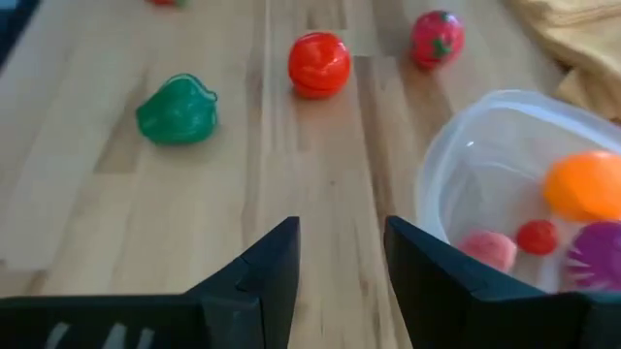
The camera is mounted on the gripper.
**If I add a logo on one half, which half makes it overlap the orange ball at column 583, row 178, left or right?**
Right

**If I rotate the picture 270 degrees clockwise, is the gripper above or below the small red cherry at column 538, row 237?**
Below

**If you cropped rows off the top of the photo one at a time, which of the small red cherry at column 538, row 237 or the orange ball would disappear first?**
The orange ball

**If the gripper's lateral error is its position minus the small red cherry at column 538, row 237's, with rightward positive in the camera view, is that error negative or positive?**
Negative

